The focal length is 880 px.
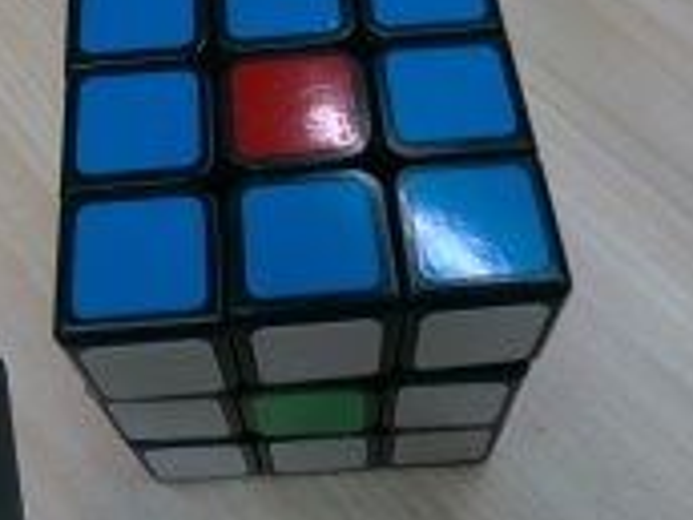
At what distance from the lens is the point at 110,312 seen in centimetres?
9.3

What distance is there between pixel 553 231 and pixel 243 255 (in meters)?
0.034

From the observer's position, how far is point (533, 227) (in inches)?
3.83

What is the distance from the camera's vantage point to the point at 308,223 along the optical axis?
0.320 feet

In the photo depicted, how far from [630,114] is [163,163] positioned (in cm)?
11.1

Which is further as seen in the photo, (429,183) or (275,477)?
(275,477)

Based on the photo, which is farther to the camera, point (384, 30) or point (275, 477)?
point (275, 477)

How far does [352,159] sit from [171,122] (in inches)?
0.87

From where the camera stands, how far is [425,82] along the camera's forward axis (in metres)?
0.108

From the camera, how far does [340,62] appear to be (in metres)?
0.109

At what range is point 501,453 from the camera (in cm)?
14.2

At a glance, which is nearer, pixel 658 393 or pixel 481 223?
pixel 481 223

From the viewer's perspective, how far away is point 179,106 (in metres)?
0.106

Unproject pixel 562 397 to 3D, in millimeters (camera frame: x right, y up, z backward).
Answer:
(37, -23, -148)

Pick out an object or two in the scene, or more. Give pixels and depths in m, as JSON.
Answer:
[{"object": "puzzle cube", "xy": [296, 211], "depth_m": 0.098}]

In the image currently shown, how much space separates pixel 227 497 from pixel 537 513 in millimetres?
50

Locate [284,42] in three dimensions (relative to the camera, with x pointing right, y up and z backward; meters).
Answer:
(-0.008, 0.027, -0.111)

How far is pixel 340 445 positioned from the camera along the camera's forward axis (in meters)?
0.127
